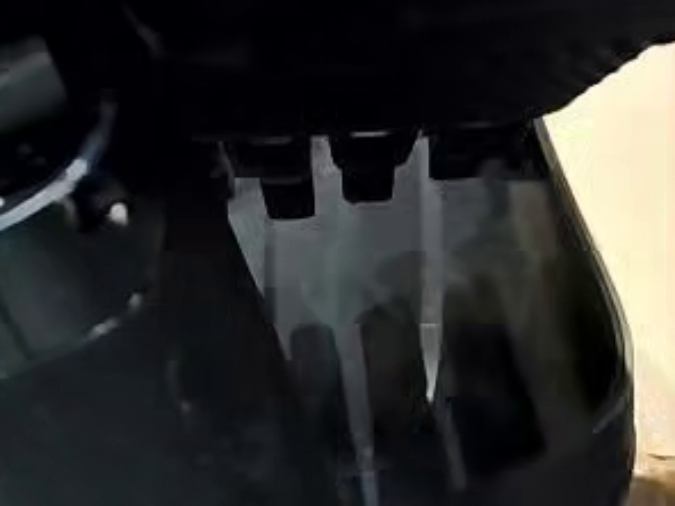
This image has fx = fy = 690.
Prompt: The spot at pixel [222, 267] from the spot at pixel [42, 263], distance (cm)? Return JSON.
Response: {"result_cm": 1.6}

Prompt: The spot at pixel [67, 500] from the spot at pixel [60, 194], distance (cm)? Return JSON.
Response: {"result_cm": 2.7}

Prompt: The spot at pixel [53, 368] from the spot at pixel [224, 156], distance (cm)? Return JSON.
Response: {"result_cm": 2.7}

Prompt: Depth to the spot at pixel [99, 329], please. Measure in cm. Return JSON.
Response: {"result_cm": 5.4}

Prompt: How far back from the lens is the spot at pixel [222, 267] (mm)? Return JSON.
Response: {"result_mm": 62}

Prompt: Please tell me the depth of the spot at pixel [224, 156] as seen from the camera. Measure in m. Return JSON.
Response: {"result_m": 0.070}

